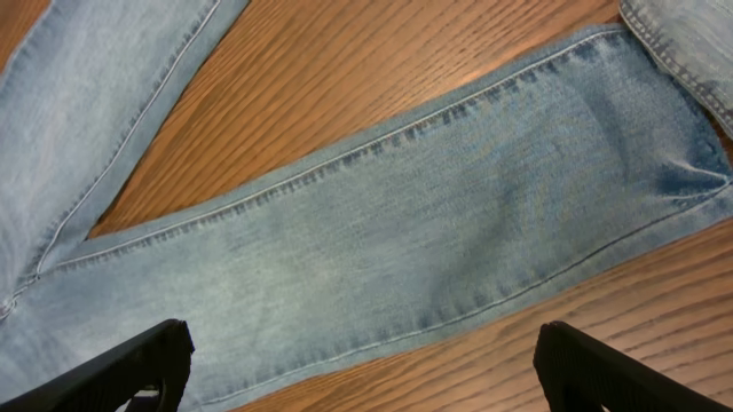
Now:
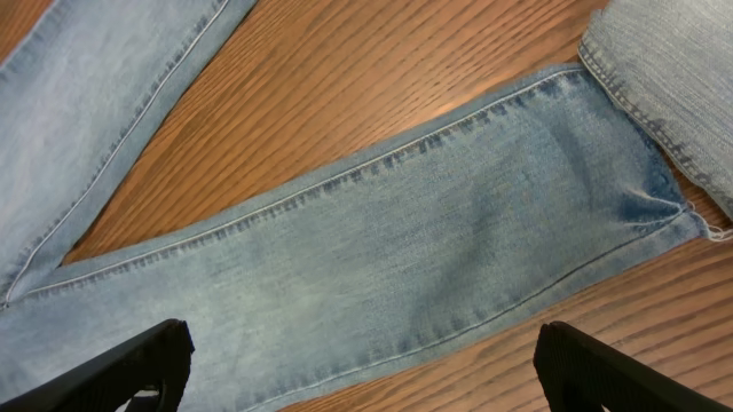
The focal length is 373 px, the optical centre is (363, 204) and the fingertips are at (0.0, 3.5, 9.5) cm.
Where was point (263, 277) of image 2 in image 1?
[283, 251]
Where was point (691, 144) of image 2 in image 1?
out of view
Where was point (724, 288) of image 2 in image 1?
out of view
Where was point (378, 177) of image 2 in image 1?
[399, 150]
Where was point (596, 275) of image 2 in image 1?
[629, 251]
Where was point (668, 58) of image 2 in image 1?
[724, 13]
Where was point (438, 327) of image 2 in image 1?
[459, 303]
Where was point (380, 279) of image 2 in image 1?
[401, 254]
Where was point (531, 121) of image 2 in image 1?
[564, 89]
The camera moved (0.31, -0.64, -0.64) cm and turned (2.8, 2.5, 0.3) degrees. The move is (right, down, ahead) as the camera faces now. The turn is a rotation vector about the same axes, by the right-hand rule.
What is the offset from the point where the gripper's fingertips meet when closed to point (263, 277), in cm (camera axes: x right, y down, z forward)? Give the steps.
Match in image 1: (283, 251)
Lens distortion: small
Without the rotation = (283, 251) rotated by (-2.8, -2.5, -0.3) degrees = (265, 271)
Parallax in y = 271 - 277 = -6 px, too small to triangulate
Depth by eye ≈ 32.2 cm
Right of the camera = (x - centre x) * depth / focal length = (263 - 363) * 32.2 / 373 = -8.6 cm
Down from the camera = (y - centre y) * depth / focal length = (277 - 204) * 32.2 / 373 = 6.3 cm
Offset = (right, down, depth) - fingertips = (-8.6, 6.3, 32.2) - (0.0, 3.5, 9.5) = (-8.6, 2.8, 22.7) cm
Would closing now pinch that exact spot? no
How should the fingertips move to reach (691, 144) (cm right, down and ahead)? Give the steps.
Match in image 1: out of view, so can't triangulate
Depth by eye ≈ 19.6 cm
Right of the camera ≈ 17.5 cm
Down from the camera ≈ -3.2 cm
Offset = (right, down, depth) - fingertips = (17.5, -3.2, 19.6) - (0.0, 3.5, 9.5) = (17.5, -6.7, 10.1) cm
Would closing now pinch that exact spot? no
